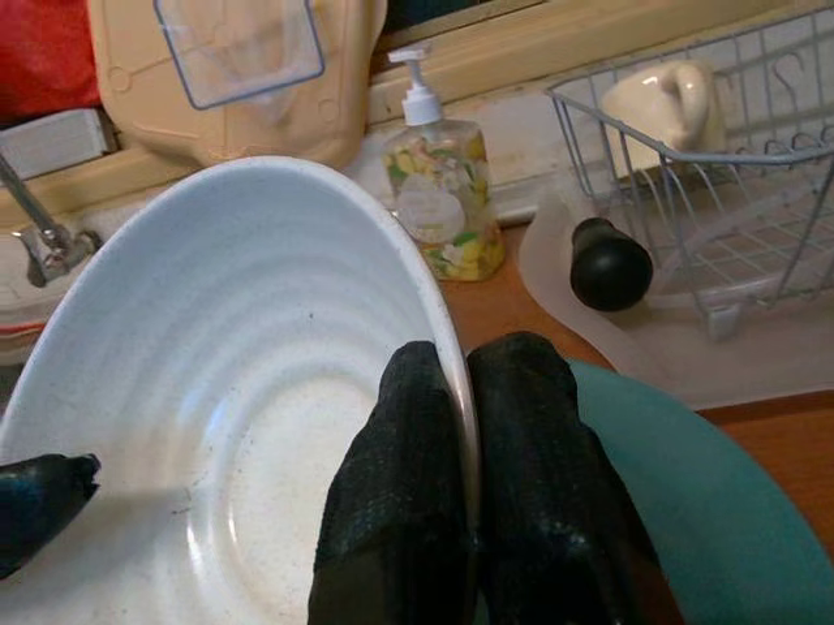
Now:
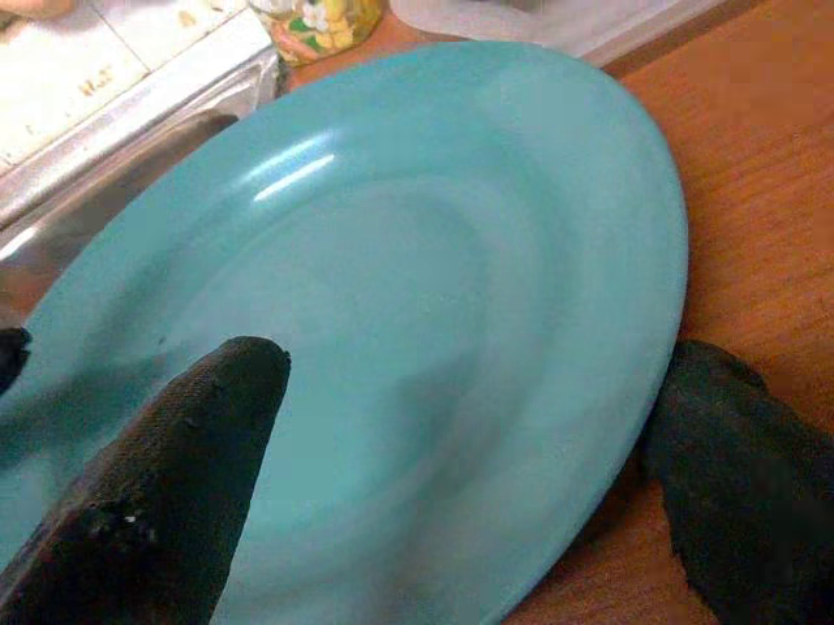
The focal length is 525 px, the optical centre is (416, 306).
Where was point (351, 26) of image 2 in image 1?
[479, 268]
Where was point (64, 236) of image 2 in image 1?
hidden
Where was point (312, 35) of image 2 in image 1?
[444, 264]
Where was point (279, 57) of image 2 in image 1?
hidden
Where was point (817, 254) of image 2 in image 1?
out of view
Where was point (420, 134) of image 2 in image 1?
hidden
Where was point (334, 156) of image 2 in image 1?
hidden
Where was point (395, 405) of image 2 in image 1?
out of view
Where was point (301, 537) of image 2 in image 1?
out of view
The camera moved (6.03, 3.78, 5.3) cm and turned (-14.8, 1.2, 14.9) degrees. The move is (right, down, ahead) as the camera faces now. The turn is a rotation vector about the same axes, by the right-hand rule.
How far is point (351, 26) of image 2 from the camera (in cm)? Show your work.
Match in image 1: (479, 268)
Lens distortion: small
Without the rotation = (479, 268) rotated by (14.8, -1.2, -14.9) degrees = (440, 113)
Parallax in x = 440 − 351 = 89 px
Pixels from centre = 440 − 416 = 24 px
Depth = (focal length × move right − pixels from centre × move ahead) / parallax = (525 × 6.03 − 24 × 5.3) / 89 = (3165.75 − 127.2) / 89 = 3038.55 / 89 = 34.1 cm
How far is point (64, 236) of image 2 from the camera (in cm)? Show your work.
Match in image 1: hidden, so can't triangulate
Estimated depth ≈ 48.0 cm
